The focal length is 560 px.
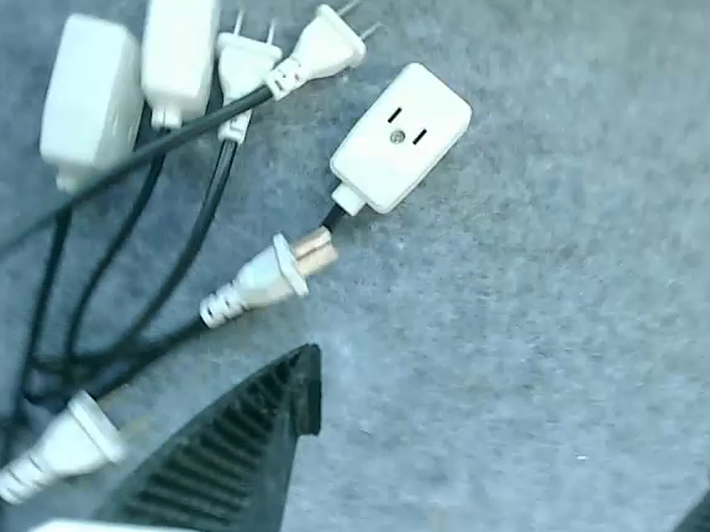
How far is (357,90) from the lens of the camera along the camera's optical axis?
0.674 feet

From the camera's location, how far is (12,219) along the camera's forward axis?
0.666 feet

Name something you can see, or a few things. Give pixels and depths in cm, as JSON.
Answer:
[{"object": "socket", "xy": [400, 137], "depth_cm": 18.4}, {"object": "plug", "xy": [262, 284], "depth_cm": 18.1}]

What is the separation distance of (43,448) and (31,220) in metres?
0.079

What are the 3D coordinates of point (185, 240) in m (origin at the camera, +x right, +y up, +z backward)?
(-0.061, 0.009, -0.203)

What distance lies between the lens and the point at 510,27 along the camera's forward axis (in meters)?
0.207

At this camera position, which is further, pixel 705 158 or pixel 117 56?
pixel 705 158

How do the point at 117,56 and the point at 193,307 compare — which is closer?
the point at 117,56

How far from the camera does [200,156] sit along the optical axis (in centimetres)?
20.4

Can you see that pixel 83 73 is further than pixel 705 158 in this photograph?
No

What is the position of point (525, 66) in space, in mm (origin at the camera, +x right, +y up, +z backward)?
(64, 75, -207)

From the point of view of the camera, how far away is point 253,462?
3.59 inches

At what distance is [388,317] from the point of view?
20.4 centimetres

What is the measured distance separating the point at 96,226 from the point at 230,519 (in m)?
0.152

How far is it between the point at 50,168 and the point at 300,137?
0.091 m

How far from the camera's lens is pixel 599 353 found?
0.207 metres

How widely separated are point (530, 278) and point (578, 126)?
60 mm

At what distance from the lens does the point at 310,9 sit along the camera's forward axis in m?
0.205
